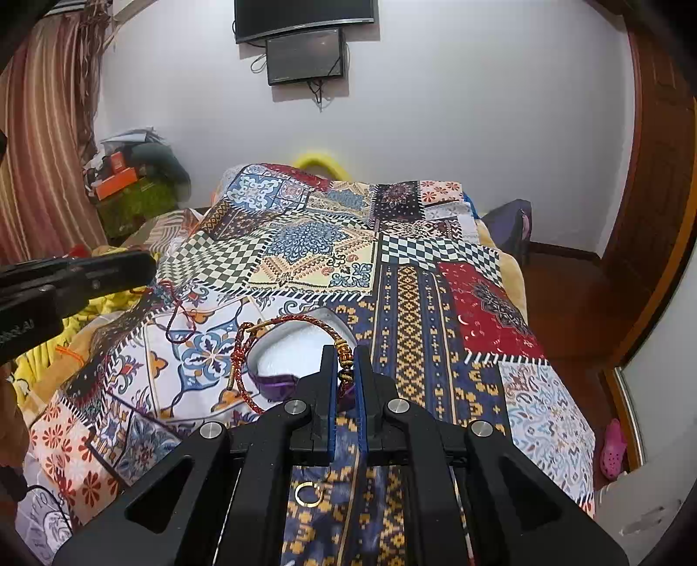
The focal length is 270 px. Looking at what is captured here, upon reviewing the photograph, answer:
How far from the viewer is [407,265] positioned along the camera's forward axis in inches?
14.31

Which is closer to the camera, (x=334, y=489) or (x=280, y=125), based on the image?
(x=334, y=489)

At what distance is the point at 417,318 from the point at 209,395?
0.736ft

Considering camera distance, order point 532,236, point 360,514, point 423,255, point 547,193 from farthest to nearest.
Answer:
point 532,236, point 547,193, point 423,255, point 360,514

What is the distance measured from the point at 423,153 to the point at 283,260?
1229 millimetres

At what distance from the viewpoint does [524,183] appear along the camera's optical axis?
4.000ft

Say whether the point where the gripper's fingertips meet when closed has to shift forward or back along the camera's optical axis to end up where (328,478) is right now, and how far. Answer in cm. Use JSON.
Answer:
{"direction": "forward", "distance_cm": 2.8}

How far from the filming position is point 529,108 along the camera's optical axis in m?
0.94

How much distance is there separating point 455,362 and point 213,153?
1.73 metres

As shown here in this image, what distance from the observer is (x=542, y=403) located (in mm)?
179

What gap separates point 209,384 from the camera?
228 mm

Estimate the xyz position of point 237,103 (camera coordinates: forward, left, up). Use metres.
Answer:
(1.193, 0.587, 1.055)

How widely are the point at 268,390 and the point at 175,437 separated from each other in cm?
9.4

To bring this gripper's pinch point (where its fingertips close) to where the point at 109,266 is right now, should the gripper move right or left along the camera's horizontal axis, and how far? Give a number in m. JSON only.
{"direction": "left", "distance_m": 0.111}

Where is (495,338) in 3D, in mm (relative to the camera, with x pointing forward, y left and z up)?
(245, -163, -53)

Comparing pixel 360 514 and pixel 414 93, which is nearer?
pixel 360 514

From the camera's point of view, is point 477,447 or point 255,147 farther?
point 255,147

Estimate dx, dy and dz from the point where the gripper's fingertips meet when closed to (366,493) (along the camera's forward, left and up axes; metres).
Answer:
(0.015, -0.017, -0.103)

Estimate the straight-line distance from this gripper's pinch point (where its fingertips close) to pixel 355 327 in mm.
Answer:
154

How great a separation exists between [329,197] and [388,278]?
47.6cm

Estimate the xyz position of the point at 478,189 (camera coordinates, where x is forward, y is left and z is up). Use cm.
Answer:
(131.7, -79.0, 56.3)

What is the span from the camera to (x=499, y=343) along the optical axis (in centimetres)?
23.9

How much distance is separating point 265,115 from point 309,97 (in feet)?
0.88

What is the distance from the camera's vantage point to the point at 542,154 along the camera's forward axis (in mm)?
1077

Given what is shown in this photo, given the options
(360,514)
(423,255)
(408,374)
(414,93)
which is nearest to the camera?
(360,514)

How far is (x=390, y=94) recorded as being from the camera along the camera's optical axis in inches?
42.83

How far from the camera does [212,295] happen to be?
0.34 metres
